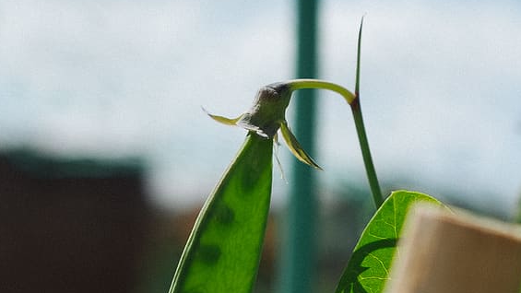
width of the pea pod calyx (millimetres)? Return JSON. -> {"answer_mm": 12}
